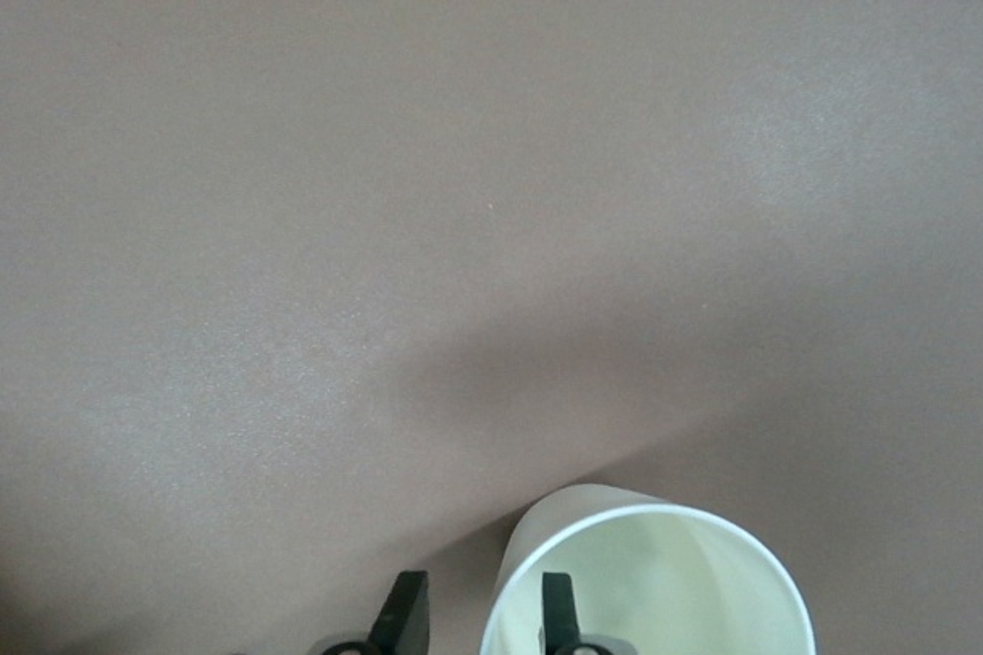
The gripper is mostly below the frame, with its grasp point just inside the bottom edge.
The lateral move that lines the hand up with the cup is 6.1 cm to the right.
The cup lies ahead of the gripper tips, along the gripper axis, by 4.3 cm.
